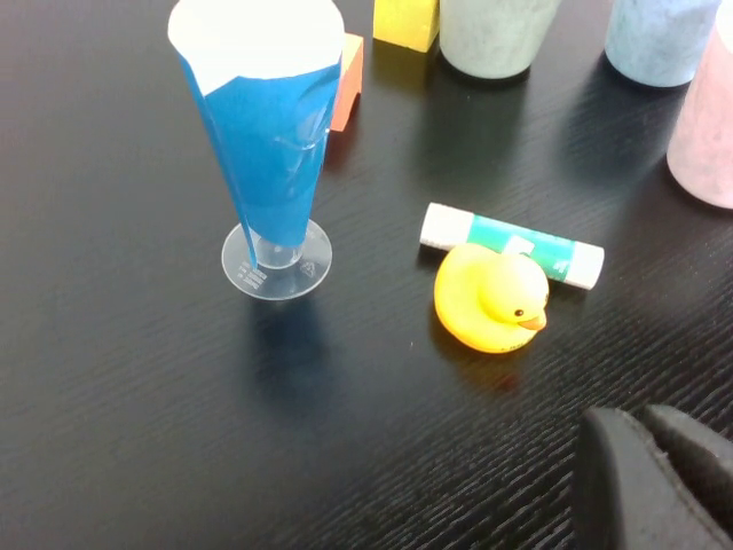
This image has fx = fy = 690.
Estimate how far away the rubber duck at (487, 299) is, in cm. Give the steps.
Actual size ≈ 5.1 cm
Edge pixels: (434, 288), (545, 312)
Size in the image = sqrt((545 - 434)^2 + (312 - 288)^2) = 114 px
Depth = focal length * actual size / size in the image = 690 * 5.1 / 114 = 30.9 cm
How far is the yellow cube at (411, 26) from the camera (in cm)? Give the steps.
Actual size ≈ 4.1 cm
Edge pixels: (373, 26), (438, 26)
Size in the image = 438 - 373 = 65 px
Depth = focal length * actual size / size in the image = 690 * 4.1 / 65 = 43.5 cm
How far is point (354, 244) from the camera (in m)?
0.35
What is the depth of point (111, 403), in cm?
28.7
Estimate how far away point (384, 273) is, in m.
0.34
